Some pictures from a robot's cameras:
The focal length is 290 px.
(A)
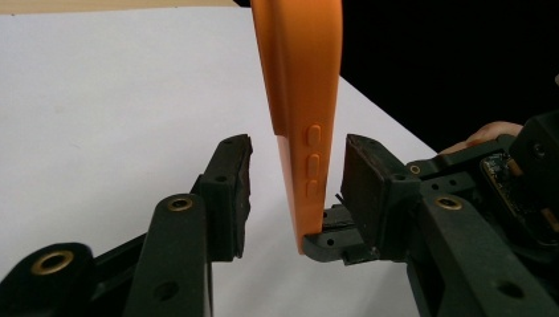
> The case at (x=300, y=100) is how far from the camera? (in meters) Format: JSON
{"result_m": 0.067}
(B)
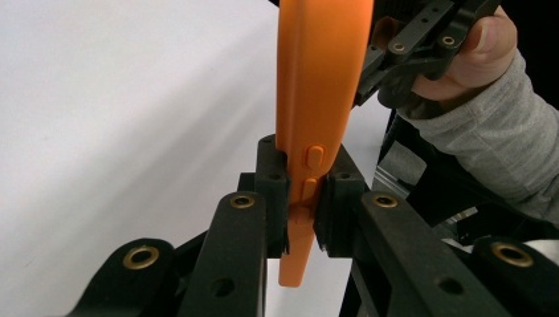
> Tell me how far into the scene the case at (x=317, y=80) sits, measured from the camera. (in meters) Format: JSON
{"result_m": 0.067}
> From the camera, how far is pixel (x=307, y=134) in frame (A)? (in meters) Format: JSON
{"result_m": 0.075}
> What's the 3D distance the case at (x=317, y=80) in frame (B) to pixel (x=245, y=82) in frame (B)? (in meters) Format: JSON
{"result_m": 0.284}
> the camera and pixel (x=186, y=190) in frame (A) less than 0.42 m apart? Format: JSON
{"result": true}
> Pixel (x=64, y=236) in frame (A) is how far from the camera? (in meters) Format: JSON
{"result_m": 0.191}
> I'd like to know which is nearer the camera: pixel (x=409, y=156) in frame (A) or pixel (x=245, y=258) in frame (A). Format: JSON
{"result": "pixel (x=245, y=258) in frame (A)"}
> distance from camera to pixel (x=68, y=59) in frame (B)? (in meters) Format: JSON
{"result_m": 0.253}
